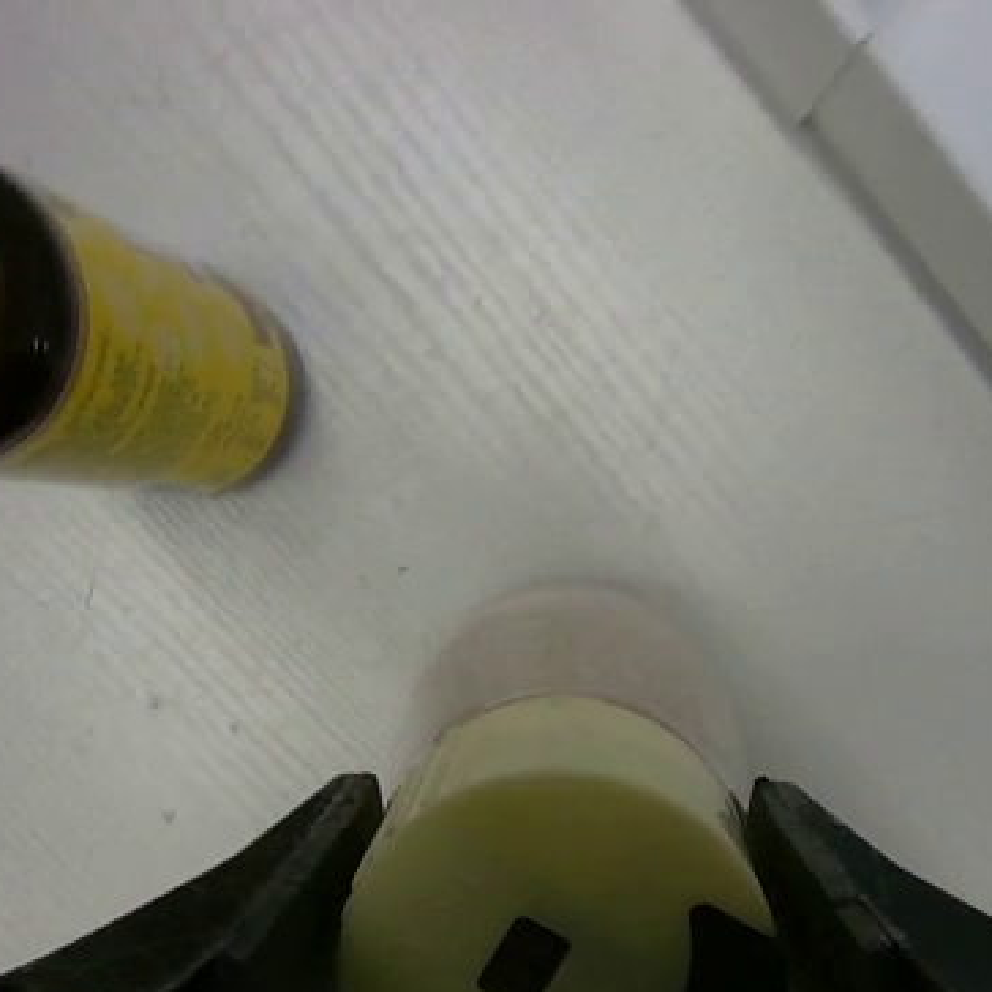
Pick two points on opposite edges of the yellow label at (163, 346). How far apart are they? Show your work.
Physical span ≈ 3.3 cm
Edges: (135, 481), (181, 263)
Span in pixels = √((181 − 135)² + (481 − 263)²) = 223 px
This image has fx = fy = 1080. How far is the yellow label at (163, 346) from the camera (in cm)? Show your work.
Distance = focal length × physical span / span in pixels = 1080 × 3.3 / 223 = 16.0 cm
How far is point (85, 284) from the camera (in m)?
0.121
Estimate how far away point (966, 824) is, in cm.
23.6
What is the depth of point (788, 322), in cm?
21.8
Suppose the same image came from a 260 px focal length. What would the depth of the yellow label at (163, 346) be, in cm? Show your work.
Distance = focal length × physical span / span in pixels = 260 × 3.3 / 223 = 3.8 cm
